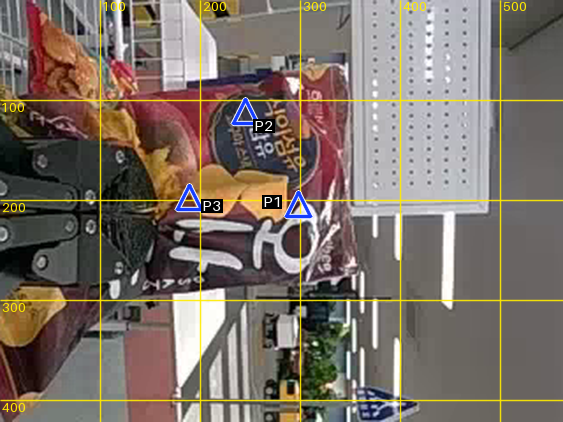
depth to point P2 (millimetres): 204
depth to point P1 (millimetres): 202
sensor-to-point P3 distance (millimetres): 187
